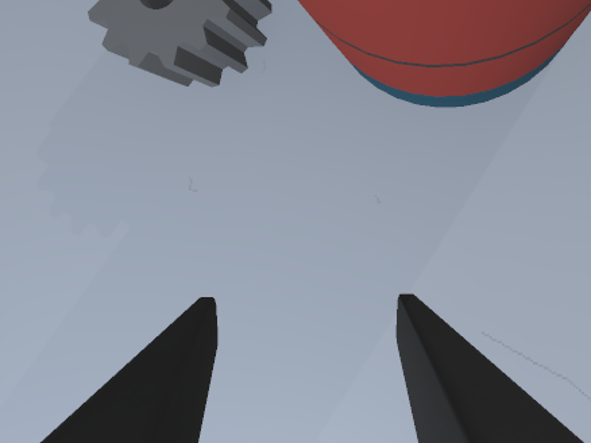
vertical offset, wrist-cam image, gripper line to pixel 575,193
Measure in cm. up 1.9 centimeters
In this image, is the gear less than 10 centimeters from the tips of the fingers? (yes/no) yes
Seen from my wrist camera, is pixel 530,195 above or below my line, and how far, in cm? up 1.8 centimeters
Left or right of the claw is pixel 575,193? right
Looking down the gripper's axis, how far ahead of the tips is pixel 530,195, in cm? 1.8 centimeters
